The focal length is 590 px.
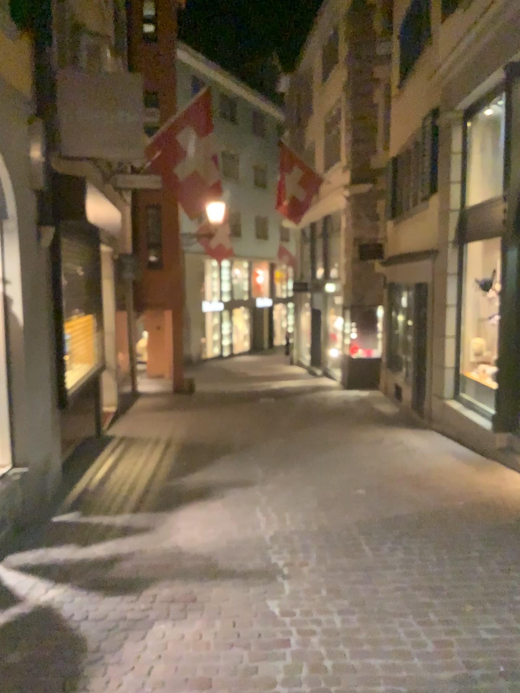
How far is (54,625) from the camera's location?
10.1ft

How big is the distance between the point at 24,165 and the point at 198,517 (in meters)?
3.24

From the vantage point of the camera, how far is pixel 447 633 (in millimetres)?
3031

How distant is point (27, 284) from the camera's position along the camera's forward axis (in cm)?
481

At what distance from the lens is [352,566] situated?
12.7ft

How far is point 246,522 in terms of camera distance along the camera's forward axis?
4695mm

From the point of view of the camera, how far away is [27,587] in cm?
351

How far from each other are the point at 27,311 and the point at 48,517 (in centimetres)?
168

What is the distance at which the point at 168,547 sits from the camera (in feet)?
13.7

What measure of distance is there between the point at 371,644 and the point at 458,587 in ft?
2.92

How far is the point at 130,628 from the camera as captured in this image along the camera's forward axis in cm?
307

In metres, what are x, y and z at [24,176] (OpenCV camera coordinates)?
(-1.94, -1.35, 4.84)

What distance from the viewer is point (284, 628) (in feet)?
10.1

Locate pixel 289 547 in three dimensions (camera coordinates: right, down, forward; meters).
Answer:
(0.22, 1.49, 4.20)

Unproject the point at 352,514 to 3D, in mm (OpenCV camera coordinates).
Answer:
(778, 1465, 4883)
